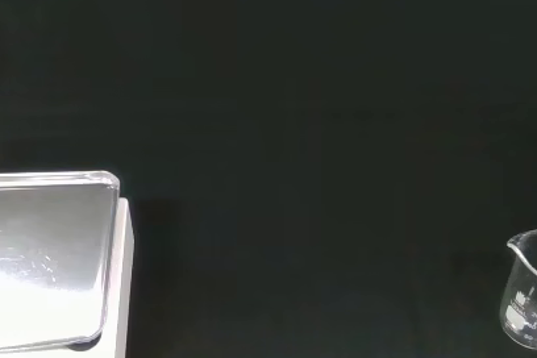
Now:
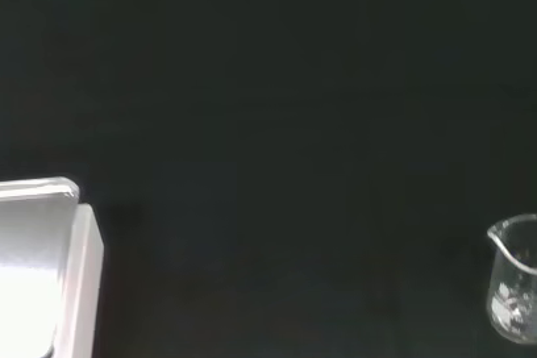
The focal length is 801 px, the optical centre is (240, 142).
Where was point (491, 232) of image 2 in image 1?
[510, 243]
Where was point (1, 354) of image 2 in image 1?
[51, 334]
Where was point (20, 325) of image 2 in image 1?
[68, 308]
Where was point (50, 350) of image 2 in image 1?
[99, 330]
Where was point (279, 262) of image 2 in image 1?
[302, 262]
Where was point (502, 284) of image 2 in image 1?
[518, 293]
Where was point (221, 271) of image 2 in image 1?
[247, 268]
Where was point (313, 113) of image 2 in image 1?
[331, 123]
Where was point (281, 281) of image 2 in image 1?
[304, 280]
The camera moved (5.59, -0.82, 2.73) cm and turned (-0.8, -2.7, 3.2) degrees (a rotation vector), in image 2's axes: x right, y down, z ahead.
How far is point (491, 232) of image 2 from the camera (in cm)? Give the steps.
Same point in image 1: (510, 243)
Lens distortion: small
Without the rotation = (510, 243) rotated by (0.8, 2.7, -3.2) degrees = (557, 217)
Shift in x = 557 − 491 = 66 px
Pixels from centre = 557 − 240 = 317 px
Depth = (focal length × move right − pixels from centre × move ahead) / shift = (801 × 5.59 − 317 × 2.73) / 66 = (4477.59 − 865.41) / 66 = 3612.18 / 66 = 54.7 cm
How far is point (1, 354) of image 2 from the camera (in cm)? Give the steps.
Same point in image 1: (51, 334)
Lens distortion: small
Without the rotation = (51, 334) rotated by (0.8, 2.7, -3.2) degrees = (101, 329)
Shift in x = 101 − 1 = 100 px
Pixels from centre = 101 − 240 = -139 px
Depth = (focal length × move right − pixels from centre × move ahead) / shift = (801 × 5.59 − (-139) × 2.73) / 100 = (4477.59 − (-379.47)) / 100 = 4857.06 / 100 = 48.6 cm
